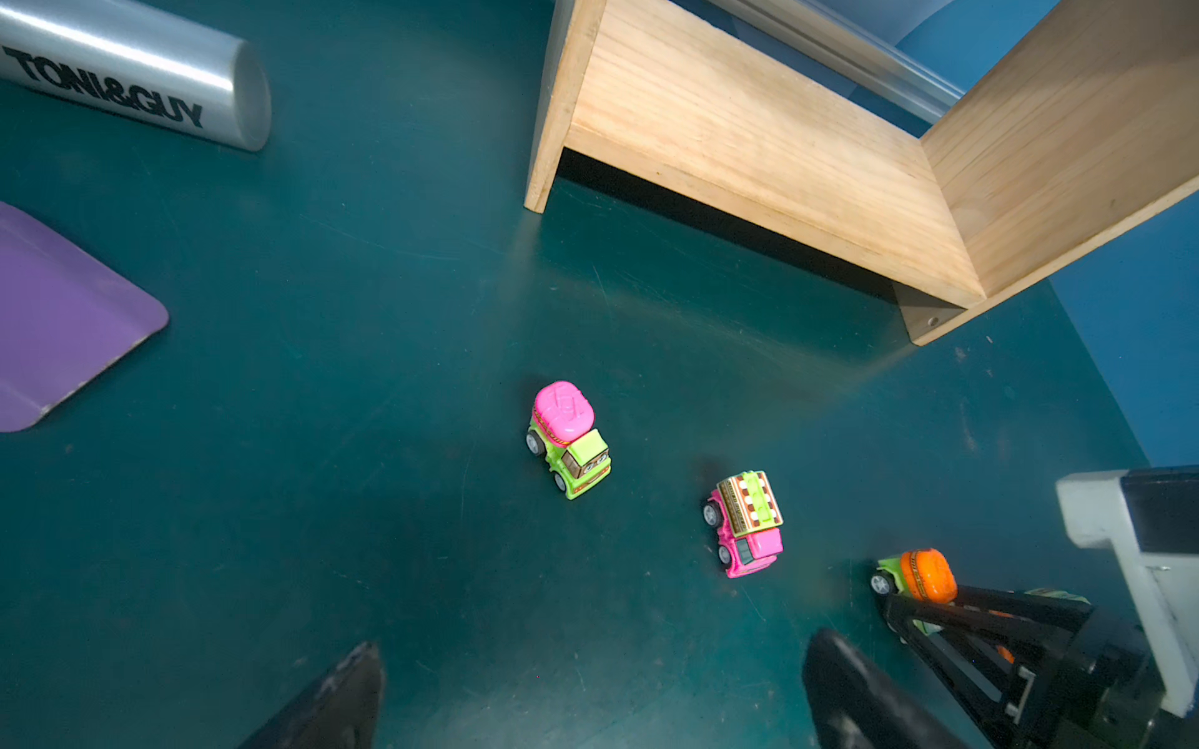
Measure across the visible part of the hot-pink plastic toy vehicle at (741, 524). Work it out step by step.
Actual size ≈ 3.5 cm
Edges: (717, 534), (778, 511)
Size in pixels = sqrt((778 - 717)^2 + (534 - 511)^2) = 65 px
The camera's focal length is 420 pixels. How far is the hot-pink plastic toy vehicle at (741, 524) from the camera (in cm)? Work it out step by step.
Distance from the camera = focal length * actual size / size in pixels = 420 * 3.5 / 65 = 22.6 cm
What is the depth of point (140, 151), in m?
0.212
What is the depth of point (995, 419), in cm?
41.2
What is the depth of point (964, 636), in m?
0.227
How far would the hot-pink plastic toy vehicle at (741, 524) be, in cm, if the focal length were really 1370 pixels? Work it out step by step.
Distance from the camera = focal length * actual size / size in pixels = 1370 * 3.5 / 65 = 73.8 cm
